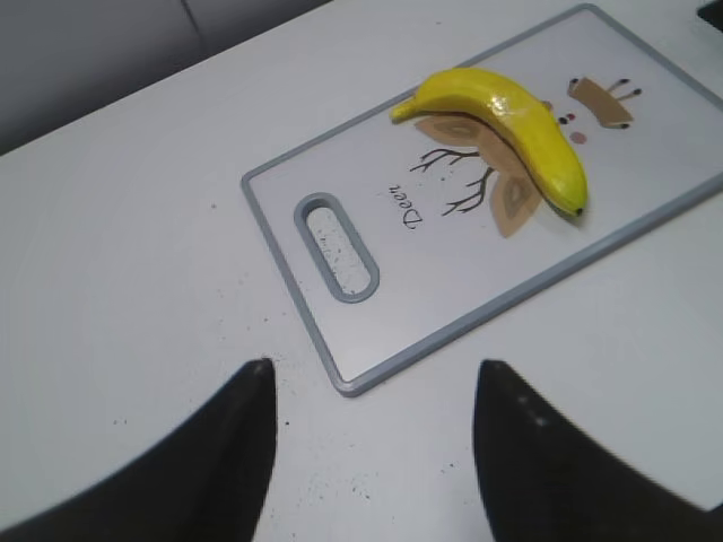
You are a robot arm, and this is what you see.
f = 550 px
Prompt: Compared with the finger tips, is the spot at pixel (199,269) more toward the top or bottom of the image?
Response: top

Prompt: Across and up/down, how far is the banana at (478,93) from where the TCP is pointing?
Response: 8.5 centimeters to the right / 3.9 centimeters up

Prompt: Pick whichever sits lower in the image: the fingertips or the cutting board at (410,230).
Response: the fingertips

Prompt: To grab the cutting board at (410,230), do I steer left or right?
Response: right

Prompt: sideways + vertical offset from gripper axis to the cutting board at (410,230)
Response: 3.1 centimeters to the right / 5.9 centimeters down

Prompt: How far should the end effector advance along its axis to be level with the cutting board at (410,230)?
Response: 30.4 centimeters

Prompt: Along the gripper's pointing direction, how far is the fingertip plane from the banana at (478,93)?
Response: 35.3 centimeters

